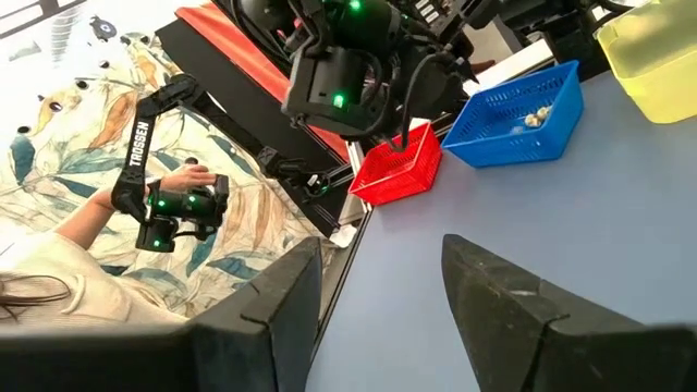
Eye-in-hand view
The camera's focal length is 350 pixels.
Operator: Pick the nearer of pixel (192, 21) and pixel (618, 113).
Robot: pixel (618, 113)
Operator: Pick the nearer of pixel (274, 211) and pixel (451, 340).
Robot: pixel (451, 340)
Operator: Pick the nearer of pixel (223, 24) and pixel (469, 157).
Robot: pixel (469, 157)
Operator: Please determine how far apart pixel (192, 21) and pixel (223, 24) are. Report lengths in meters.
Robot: 0.19 metres
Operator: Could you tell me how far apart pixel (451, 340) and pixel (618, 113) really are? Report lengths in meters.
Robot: 0.30 metres
